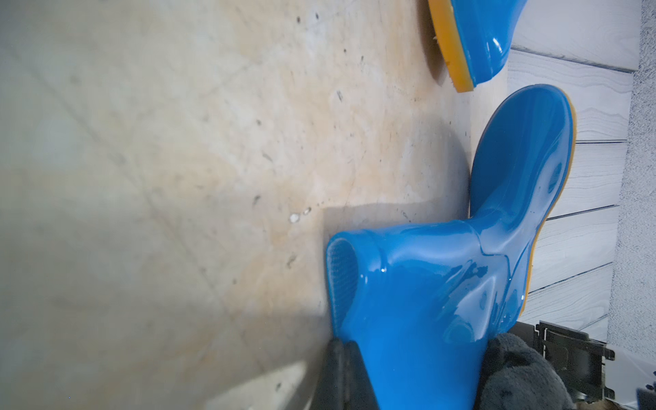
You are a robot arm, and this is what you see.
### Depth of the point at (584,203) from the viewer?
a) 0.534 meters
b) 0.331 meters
a)

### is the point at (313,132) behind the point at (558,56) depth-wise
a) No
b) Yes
a)

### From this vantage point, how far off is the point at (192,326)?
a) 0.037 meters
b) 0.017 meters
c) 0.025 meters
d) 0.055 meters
d)

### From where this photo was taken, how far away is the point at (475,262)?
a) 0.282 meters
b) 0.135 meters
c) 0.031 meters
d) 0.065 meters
b)

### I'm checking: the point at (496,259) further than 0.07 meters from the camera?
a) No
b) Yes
b)

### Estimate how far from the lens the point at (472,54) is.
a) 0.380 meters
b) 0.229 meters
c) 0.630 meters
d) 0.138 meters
d)

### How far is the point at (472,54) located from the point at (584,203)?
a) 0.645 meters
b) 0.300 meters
a)

